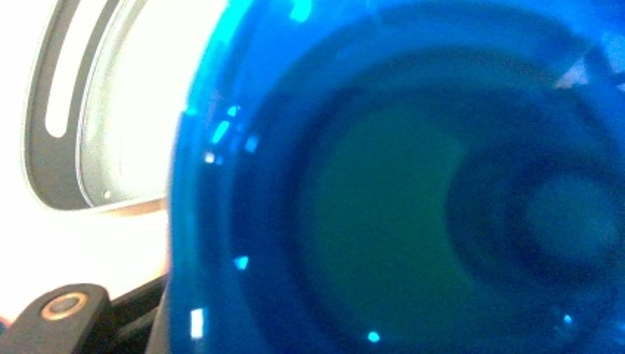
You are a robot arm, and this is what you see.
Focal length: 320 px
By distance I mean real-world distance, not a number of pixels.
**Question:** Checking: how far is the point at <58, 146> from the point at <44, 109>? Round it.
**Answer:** 2 centimeters

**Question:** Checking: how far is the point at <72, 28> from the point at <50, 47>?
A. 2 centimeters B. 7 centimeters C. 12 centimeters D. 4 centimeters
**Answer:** A

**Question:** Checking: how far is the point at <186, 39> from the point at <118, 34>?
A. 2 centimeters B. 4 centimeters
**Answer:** B

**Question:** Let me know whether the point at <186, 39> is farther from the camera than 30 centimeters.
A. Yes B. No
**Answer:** B

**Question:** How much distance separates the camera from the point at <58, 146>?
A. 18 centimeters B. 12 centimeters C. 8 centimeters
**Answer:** A

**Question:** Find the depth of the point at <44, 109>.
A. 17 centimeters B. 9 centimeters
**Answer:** A

